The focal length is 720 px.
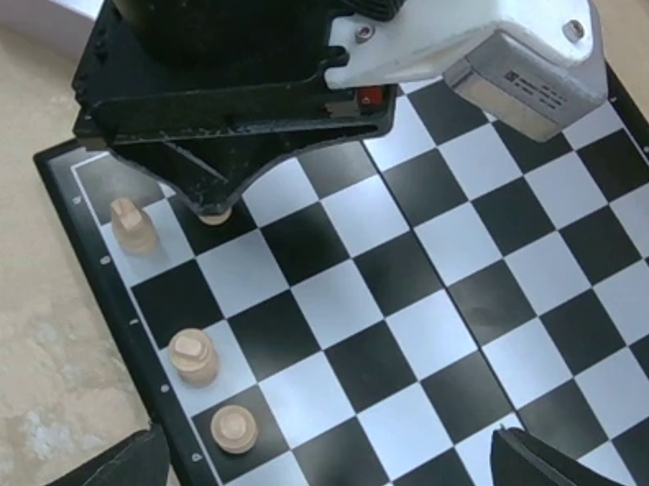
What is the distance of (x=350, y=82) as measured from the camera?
0.632 ft

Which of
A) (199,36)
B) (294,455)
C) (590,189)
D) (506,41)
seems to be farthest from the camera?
(590,189)

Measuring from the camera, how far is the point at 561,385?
1.051 feet

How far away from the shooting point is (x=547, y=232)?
0.34 meters

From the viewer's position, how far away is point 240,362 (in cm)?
31.1

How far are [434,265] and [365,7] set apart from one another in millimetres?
161

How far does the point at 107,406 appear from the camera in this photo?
31.7cm

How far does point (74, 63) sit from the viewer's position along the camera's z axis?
36.7 centimetres

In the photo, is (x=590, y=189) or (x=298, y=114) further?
(x=590, y=189)

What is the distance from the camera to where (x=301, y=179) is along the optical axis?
0.34 m

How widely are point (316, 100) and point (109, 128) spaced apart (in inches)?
2.70

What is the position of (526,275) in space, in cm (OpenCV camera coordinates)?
(9.6, 1.5, 33.5)

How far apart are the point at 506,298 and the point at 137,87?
197 mm

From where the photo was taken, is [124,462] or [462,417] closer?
[124,462]

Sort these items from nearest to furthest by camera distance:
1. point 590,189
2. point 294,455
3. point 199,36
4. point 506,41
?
point 506,41, point 199,36, point 294,455, point 590,189

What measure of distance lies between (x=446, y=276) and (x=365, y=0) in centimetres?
16.4

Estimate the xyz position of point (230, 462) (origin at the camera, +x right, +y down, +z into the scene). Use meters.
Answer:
(-0.039, 0.092, 0.298)

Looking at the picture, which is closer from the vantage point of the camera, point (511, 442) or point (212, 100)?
point (511, 442)

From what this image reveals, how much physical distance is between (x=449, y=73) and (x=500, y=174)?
173 mm

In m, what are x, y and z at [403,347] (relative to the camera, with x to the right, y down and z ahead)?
(0.036, 0.047, 0.320)

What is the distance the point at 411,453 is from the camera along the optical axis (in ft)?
1.00

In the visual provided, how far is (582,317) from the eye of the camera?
0.33 meters
